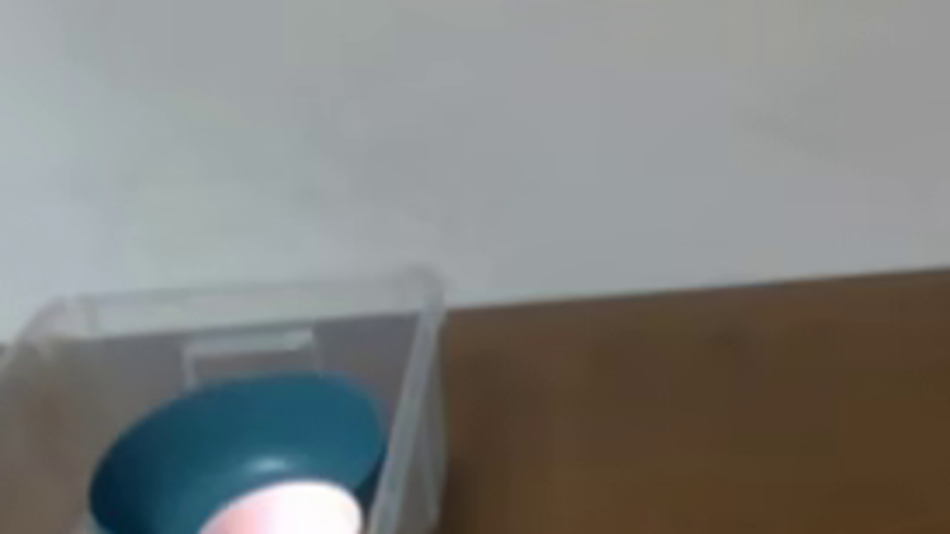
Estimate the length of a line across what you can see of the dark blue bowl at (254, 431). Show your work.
Real span ≈ 16.7 cm
Edges: (97, 532), (371, 406)
Span in the image = √((371 - 97)² + (532 - 406)²) = 302 px
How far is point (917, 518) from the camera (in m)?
0.649
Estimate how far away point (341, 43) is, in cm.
86.4
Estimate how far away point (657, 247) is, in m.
0.920
